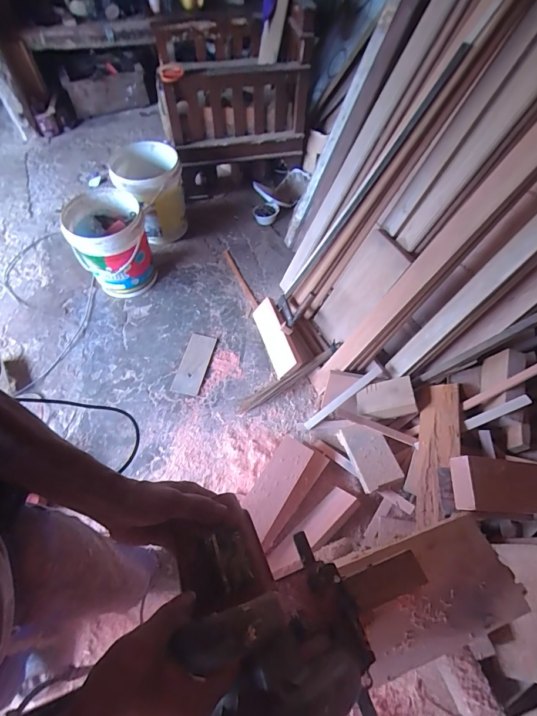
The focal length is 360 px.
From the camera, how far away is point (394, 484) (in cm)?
112.9

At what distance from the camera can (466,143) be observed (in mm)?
1076

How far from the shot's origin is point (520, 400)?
1.065 m

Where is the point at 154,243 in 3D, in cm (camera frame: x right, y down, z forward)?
(-55.3, -55.8, 175.4)

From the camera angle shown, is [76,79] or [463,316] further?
[76,79]

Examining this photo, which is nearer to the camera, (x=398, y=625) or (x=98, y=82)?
(x=398, y=625)

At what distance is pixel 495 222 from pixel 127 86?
2313 millimetres

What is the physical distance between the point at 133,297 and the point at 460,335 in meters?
1.346

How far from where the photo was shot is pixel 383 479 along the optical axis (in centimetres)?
108.9

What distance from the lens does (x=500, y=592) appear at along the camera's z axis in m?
0.526

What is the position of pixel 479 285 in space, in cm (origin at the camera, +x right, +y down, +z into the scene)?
(61.5, -21.0, 105.5)

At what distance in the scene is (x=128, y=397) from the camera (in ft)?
4.618

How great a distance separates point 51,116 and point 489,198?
96.56 inches

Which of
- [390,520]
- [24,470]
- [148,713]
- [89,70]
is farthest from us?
[89,70]

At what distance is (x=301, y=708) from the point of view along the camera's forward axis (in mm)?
288

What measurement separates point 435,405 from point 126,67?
8.466 feet

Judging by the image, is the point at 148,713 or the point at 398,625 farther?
the point at 398,625

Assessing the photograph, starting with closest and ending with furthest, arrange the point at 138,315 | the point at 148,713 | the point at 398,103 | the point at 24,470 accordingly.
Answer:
the point at 148,713 < the point at 24,470 < the point at 398,103 < the point at 138,315

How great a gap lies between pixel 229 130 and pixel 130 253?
31.76 inches

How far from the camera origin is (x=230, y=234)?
1857 mm

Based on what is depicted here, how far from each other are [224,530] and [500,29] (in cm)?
133.3

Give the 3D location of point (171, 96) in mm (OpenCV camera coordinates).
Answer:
(-422, -1141, 1577)

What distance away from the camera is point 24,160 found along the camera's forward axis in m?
2.114
